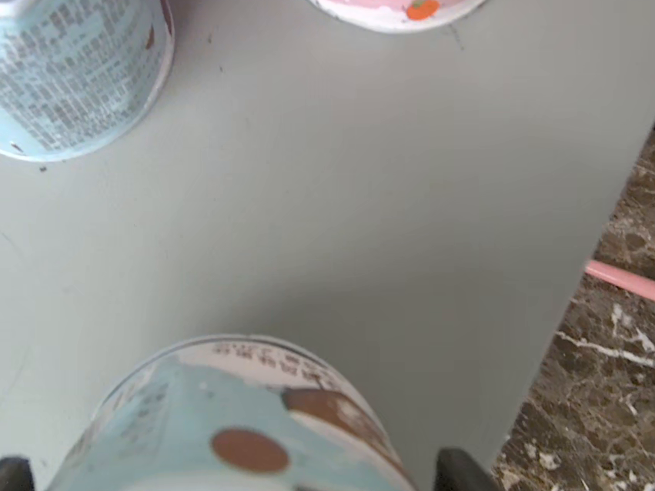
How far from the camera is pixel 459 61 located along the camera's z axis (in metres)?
0.161

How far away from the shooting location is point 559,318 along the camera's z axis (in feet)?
0.484

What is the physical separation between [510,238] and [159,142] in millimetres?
101

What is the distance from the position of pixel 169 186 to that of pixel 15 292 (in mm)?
51

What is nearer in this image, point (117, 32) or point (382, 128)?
point (117, 32)

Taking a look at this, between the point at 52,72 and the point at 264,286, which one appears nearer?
the point at 52,72

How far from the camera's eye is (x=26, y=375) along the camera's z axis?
12.9 centimetres

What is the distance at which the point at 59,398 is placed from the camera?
129mm

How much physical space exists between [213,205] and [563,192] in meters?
0.096

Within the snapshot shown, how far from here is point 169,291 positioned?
137mm

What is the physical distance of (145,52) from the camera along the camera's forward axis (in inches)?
5.14

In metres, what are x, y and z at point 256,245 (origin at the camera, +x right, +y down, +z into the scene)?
(-0.021, 0.000, 0.142)

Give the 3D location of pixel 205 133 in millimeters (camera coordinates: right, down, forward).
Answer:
(-37, -31, 148)

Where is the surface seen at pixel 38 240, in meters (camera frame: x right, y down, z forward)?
(-0.084, -0.001, 0.137)

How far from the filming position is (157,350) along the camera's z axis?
5.28 inches

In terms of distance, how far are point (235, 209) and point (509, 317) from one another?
75 mm

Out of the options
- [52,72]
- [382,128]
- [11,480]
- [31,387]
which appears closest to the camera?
[11,480]

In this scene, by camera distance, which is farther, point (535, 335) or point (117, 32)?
point (535, 335)

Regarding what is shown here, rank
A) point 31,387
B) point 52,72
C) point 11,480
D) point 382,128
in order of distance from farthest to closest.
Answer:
point 382,128 → point 31,387 → point 52,72 → point 11,480

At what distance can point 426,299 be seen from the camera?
5.68 inches

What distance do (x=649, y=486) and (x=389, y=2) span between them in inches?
18.96

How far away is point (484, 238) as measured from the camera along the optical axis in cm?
15.0

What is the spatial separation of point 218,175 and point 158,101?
0.030 meters
